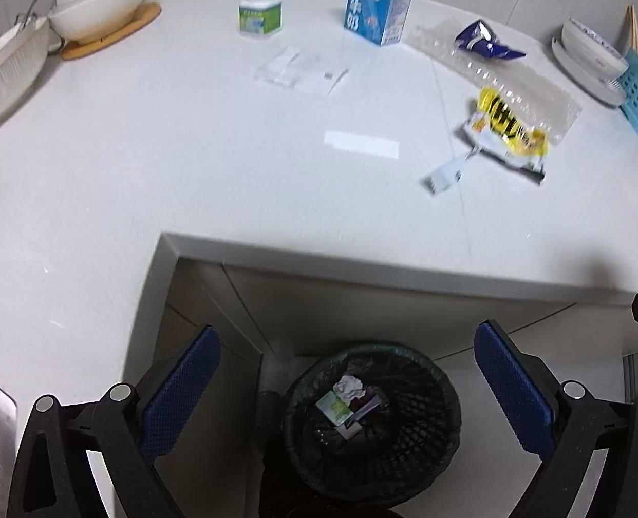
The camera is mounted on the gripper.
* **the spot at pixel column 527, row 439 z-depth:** 0.061m
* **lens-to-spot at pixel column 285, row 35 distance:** 0.305m
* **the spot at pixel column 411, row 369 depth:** 0.507m
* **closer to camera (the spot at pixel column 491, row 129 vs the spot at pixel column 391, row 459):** The spot at pixel column 491, row 129
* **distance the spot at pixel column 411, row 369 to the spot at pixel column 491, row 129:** 0.409m
